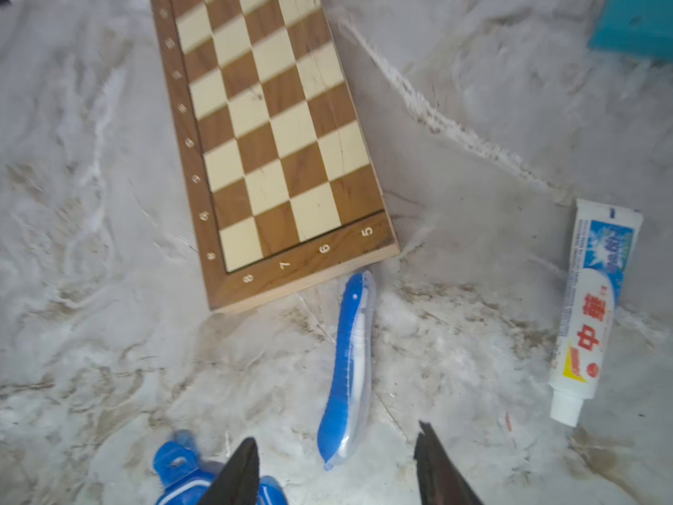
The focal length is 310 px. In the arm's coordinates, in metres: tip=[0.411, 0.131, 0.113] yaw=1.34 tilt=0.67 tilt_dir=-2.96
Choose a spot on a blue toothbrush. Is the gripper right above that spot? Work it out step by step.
Blue toothbrush: at (347, 367)
Spot straight below the gripper: (390, 391)
Gap right in the picture ≈ -0.022 m
Gap up in the picture ≈ 0.013 m
Picture right, in the arm's axes = (cos(yaw), sin(yaw)) = (cos(1.34), sin(1.34)) = (0.229, 0.973)
Picture up, in the arm's axes = (-sin(yaw), cos(yaw)) = (-0.973, 0.229)
Move = gap right × picture right + gap up × picture up = -0.022 × (0.229, 0.973) + 0.013 × (-0.973, 0.229) = (-0.018, -0.018) m
New position = tip + move = (0.411, 0.131) + (-0.018, -0.018) = (0.393, 0.113) m
Distance to move = √((-0.018)² + (-0.018)²) = 0.025 m
Lined up (within 0.02 m)? 0.025 ≥ 0.02, so no
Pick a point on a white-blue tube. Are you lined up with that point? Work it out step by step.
White-blue tube: at (593, 309)
Spot straight below the gripper: (390, 391)
Gap right in the picture ≈ 0.100 m
Gap up in the picture ≈ 0.044 m
Picture right, in the arm's axes = (cos(yaw), sin(yaw)) = (cos(1.34), sin(1.34)) = (0.229, 0.973)
Picture up, in the arm's axes = (-sin(yaw), cos(yaw)) = (-0.973, 0.229)
Move = gap right × picture right + gap up × picture up = 0.100 × (0.229, 0.973) + 0.044 × (-0.973, 0.229) = (-0.020, 0.107) m
New position = tip + move = (0.411, 0.131) + (-0.020, 0.107) = (0.391, 0.238) m
Distance to move = √((-0.020)² + 0.107²) = 0.109 m
Lined up (within 0.02 m)? 0.109 ≥ 0.02, so no
